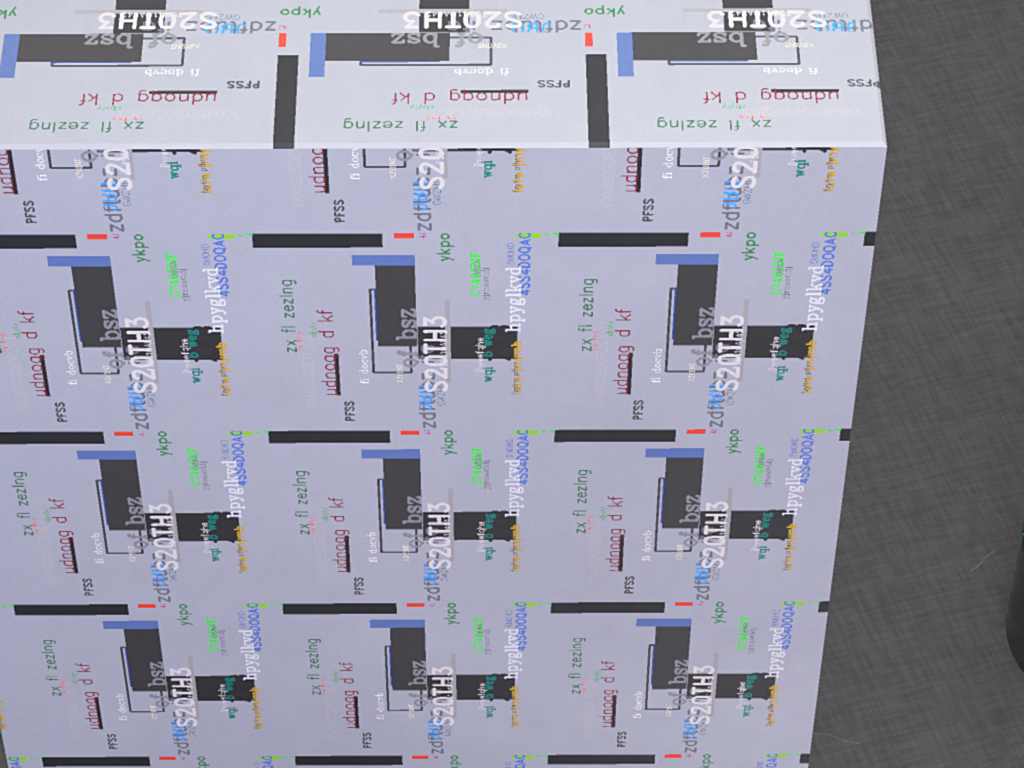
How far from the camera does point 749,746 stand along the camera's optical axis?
80.4cm

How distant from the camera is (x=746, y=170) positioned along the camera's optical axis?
0.652 m

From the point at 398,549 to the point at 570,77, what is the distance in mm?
136

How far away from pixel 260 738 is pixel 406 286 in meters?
0.168

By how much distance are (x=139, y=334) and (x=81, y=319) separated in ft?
0.041

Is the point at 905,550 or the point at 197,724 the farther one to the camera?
the point at 905,550

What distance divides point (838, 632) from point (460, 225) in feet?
1.015

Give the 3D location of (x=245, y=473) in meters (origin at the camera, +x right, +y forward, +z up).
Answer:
(-0.059, 0.723, -0.020)

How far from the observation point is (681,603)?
0.760 m

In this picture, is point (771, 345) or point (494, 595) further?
point (494, 595)

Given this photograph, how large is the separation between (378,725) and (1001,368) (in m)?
0.288

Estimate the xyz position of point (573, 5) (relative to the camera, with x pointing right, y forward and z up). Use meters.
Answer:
(0.013, 0.672, 0.078)

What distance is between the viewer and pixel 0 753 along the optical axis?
35.74 inches

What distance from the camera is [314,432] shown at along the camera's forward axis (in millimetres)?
712

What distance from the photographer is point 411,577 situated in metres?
0.752

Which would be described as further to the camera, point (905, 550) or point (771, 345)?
point (905, 550)

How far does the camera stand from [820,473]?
2.376 feet

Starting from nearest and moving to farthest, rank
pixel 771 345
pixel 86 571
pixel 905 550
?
pixel 771 345
pixel 86 571
pixel 905 550

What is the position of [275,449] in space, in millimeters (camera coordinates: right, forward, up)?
(-52, 716, -14)

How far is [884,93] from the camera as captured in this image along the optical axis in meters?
1.080

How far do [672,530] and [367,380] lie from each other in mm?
85

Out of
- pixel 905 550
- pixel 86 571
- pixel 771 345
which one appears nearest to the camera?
pixel 771 345

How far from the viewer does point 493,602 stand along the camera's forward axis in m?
0.759
